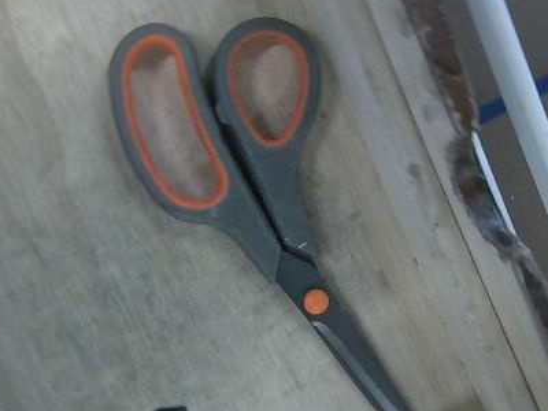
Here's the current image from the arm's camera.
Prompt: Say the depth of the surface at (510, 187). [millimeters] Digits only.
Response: 360

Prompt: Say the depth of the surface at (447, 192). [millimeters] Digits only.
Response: 208

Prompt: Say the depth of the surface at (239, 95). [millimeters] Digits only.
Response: 239

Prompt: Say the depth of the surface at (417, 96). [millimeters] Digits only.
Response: 198

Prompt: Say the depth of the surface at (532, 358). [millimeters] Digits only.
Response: 214

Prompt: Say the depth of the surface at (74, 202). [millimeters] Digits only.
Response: 239

